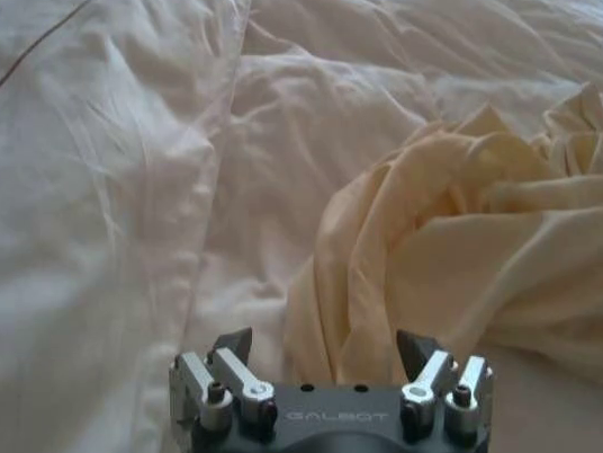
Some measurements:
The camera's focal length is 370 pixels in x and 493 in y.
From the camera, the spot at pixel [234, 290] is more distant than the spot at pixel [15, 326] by 11.0 cm.
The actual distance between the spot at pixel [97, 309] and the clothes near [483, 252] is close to 23.7 cm.
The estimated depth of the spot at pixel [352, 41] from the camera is 56.2 cm.
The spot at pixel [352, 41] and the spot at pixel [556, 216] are 38.5 cm apart.
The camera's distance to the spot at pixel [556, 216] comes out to 25.5 cm.
